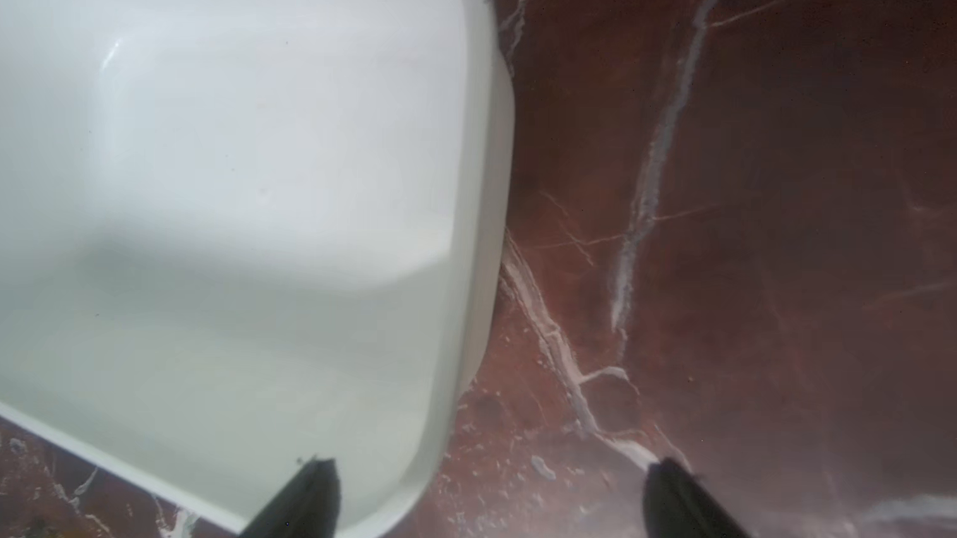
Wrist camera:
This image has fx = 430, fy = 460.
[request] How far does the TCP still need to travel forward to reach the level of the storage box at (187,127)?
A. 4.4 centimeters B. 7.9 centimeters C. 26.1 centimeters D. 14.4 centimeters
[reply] D
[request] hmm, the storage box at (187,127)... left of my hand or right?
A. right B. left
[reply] B
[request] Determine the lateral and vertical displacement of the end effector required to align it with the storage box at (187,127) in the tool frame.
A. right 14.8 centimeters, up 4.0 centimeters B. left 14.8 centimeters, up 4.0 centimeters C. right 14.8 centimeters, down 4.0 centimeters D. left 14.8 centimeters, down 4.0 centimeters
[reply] B
